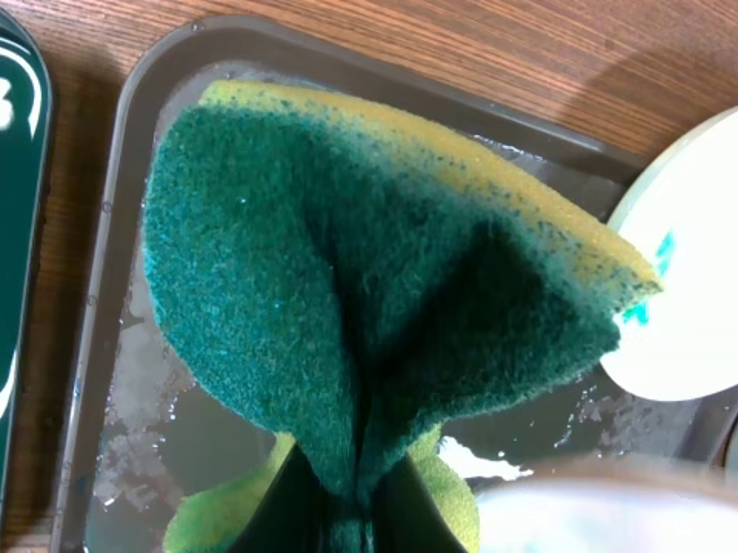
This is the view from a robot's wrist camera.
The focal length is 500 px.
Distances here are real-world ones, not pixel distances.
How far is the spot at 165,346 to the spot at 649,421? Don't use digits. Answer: Thirty-two centimetres.
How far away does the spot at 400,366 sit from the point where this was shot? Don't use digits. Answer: Seven centimetres.
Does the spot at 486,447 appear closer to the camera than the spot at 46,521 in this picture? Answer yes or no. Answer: No.
